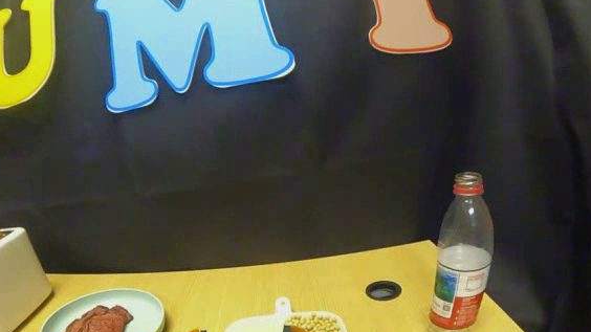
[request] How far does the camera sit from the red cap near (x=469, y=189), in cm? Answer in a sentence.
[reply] Seen from the camera, the red cap near (x=469, y=189) lies at a depth of 29.8 centimetres.
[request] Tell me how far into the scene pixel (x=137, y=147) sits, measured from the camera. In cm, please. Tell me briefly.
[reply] Judging by eye, pixel (x=137, y=147) is 54.5 centimetres from the camera.
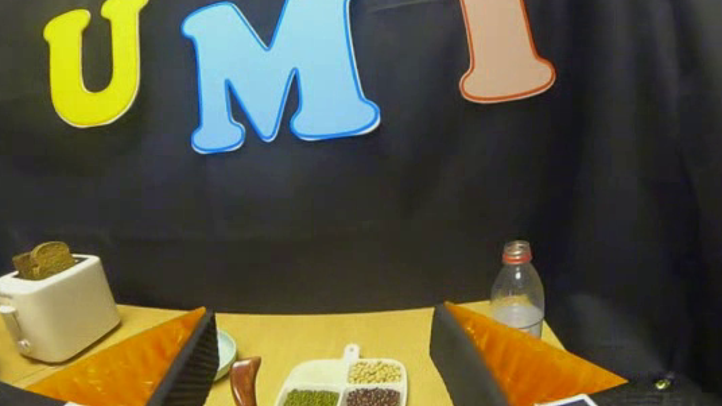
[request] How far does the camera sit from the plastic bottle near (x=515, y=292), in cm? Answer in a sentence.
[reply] Seen from the camera, the plastic bottle near (x=515, y=292) lies at a depth of 43.5 centimetres.
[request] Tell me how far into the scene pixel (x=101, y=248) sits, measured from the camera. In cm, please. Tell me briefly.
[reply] Judging by eye, pixel (x=101, y=248) is 81.6 centimetres from the camera.
